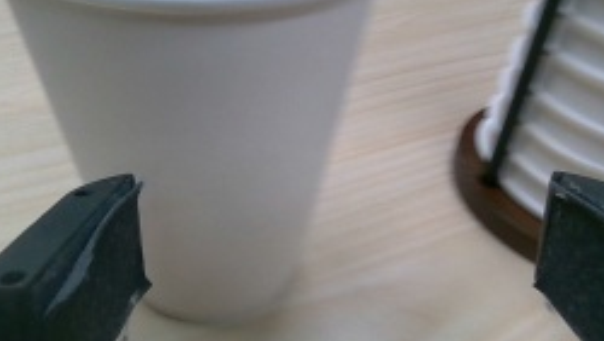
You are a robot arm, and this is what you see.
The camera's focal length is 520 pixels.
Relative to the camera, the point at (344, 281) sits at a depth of 175 millimeters.
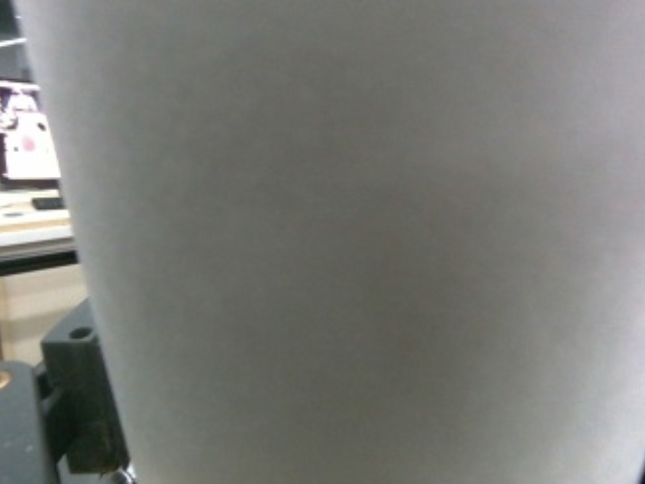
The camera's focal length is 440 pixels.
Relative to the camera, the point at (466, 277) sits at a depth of 47 millimeters.
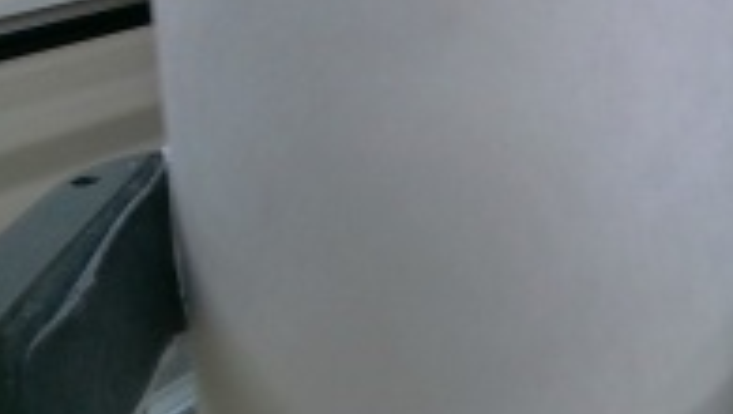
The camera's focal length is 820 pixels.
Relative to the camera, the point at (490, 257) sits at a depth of 66 millimeters.
